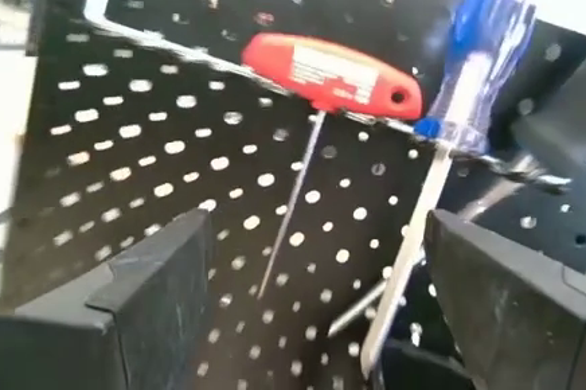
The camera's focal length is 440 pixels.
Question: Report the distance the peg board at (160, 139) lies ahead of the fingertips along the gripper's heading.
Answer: 118 mm.

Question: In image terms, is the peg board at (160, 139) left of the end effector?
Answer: Yes.

